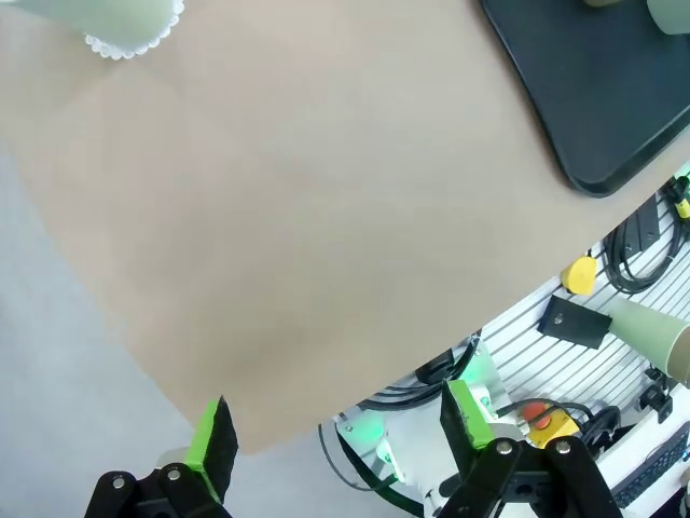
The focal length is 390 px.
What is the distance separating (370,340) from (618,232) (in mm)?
446

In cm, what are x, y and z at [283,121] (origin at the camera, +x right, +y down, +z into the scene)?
(-4.6, -10.9, 28.8)

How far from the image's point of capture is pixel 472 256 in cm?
33.7

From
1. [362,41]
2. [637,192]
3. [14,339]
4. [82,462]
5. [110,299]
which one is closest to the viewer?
[362,41]

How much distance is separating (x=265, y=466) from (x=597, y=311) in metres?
1.249

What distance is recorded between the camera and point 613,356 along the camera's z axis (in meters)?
0.577

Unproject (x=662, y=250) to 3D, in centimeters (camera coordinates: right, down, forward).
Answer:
(59.0, -2.2, 54.6)

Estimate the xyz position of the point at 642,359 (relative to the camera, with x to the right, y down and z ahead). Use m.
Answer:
(0.590, 0.191, 0.591)

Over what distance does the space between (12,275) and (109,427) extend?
2.300ft

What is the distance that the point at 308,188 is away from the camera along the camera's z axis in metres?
0.304

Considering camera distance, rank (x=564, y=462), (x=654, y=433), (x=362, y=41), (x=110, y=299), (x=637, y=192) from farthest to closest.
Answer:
1. (x=654, y=433)
2. (x=637, y=192)
3. (x=110, y=299)
4. (x=362, y=41)
5. (x=564, y=462)

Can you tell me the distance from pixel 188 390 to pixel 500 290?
0.309m

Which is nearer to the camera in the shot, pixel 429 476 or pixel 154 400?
pixel 429 476

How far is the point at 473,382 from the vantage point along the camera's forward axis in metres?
0.515

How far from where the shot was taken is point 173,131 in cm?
27.8

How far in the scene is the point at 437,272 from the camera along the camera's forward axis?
1.103 ft

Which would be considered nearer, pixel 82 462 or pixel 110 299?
pixel 110 299

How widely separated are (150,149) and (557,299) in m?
0.545

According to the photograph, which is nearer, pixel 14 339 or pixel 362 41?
pixel 362 41

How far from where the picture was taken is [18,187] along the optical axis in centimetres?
100.9

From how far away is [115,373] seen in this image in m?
1.216

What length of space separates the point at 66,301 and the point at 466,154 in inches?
53.84

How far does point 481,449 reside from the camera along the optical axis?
9.4 centimetres
